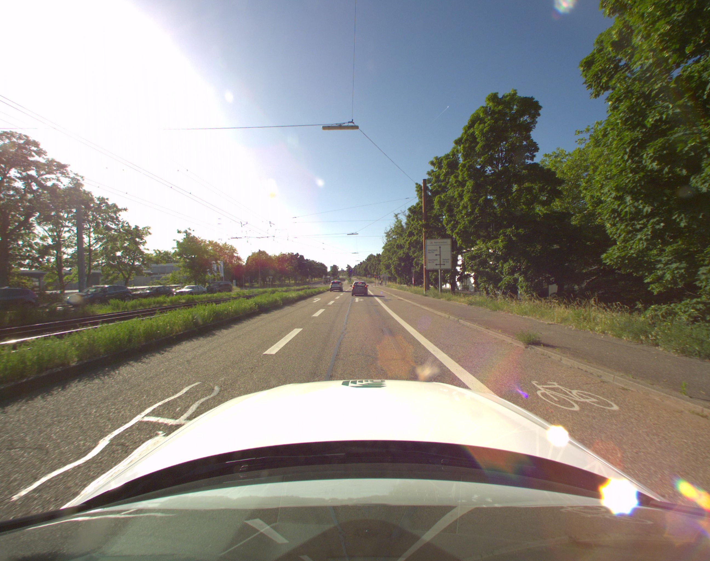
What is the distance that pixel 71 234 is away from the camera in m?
29.0

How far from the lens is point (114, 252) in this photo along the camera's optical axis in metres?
30.2

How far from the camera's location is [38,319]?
10557mm

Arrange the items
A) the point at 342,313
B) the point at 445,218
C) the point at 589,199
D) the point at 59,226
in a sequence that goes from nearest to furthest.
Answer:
the point at 589,199
the point at 342,313
the point at 445,218
the point at 59,226

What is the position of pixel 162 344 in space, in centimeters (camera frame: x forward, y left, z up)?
(642, 477, -156)

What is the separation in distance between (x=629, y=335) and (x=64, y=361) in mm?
11328

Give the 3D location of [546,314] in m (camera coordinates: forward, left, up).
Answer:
(9.30, -6.54, -1.22)

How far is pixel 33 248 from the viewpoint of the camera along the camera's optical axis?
2355 centimetres

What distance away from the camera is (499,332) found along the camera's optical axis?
7201 millimetres

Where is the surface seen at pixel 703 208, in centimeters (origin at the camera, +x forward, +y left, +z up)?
(475, -614, 124)

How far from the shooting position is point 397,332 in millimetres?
7608

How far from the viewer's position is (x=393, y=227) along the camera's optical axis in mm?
45433

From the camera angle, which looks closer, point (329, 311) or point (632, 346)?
point (632, 346)

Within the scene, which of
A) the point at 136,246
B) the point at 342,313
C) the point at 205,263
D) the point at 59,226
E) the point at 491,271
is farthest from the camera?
the point at 205,263

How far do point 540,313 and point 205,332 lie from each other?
11.4 metres

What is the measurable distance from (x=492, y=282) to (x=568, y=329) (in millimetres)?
10339

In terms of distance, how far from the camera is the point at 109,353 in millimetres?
5107

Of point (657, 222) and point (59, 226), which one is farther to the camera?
point (59, 226)

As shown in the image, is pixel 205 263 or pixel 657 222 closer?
pixel 657 222

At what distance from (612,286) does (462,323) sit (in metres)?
17.3

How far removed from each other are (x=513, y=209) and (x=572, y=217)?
124 inches

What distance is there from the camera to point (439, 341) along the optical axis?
657cm

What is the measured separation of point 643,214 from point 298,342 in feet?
29.0
